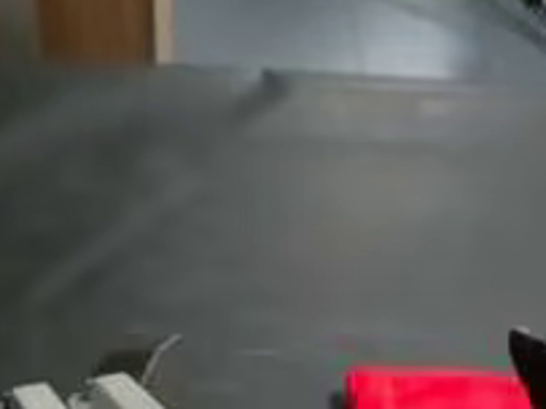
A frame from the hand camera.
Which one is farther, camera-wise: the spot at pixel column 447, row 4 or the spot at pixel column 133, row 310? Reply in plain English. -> When the spot at pixel column 447, row 4 and the spot at pixel column 133, row 310 are compared by camera distance, the farther is the spot at pixel column 447, row 4.
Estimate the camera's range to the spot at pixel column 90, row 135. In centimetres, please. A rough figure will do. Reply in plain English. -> In this image, the depth of the spot at pixel column 90, row 135 is roughly 37 centimeters.
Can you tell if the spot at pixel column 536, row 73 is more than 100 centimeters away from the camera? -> Yes
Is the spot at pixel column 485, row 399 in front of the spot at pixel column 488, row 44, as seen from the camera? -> Yes
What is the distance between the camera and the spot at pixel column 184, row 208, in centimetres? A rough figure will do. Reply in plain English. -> The range from the camera to the spot at pixel column 184, row 208 is 34 centimeters.
